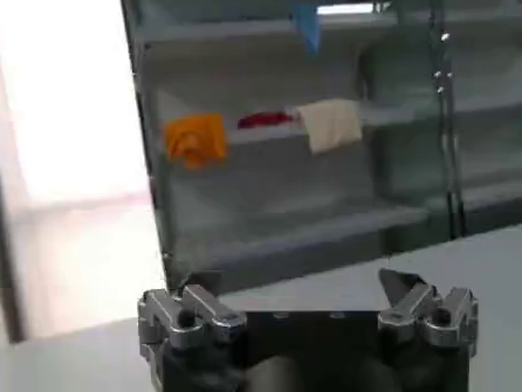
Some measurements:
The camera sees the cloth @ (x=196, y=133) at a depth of 115.2 centimeters.
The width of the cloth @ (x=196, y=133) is 18.1 centimeters.
